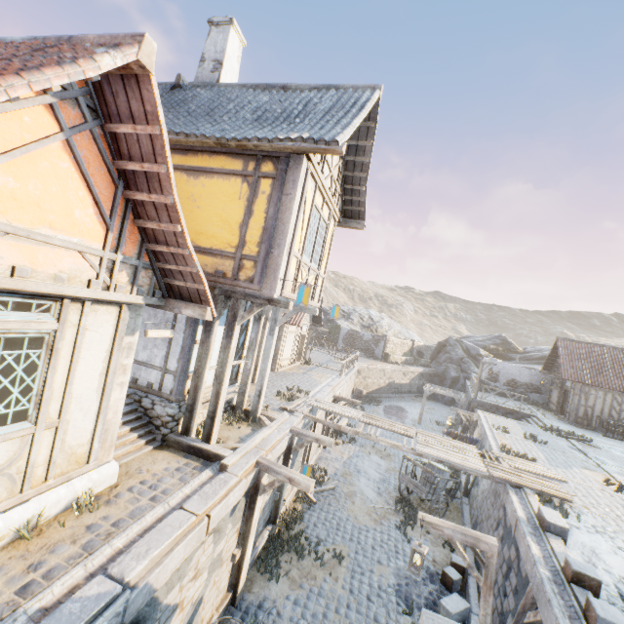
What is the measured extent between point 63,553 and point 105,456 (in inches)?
64.1

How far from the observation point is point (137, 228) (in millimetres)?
5020

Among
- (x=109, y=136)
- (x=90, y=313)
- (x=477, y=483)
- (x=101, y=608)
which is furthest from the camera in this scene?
(x=477, y=483)

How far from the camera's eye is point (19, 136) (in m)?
3.35

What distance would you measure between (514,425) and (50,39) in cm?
2232

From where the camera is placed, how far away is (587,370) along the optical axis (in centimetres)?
2241

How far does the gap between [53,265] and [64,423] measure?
2408 mm

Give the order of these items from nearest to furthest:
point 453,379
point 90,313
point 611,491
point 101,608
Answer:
point 101,608, point 90,313, point 611,491, point 453,379

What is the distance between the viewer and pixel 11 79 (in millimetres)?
2465

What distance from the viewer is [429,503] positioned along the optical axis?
13.7 metres

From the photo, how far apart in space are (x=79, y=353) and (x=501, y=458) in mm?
12474

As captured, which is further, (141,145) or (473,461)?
(473,461)

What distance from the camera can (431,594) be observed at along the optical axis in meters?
8.82

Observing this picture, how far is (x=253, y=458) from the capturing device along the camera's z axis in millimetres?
7359

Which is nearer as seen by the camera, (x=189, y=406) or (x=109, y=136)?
(x=109, y=136)

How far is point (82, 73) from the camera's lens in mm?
2914

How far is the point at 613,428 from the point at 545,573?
20280 mm

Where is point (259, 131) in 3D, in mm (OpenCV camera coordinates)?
(-1146, -3974, 6855)

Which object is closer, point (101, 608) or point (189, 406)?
point (101, 608)

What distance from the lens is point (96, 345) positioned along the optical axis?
4945mm

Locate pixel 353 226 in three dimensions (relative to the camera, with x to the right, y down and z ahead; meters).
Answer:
(1.40, -2.88, 10.52)

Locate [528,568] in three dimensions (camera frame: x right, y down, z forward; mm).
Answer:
(4234, 5015, 6090)

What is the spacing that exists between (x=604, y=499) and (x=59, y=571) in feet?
45.2
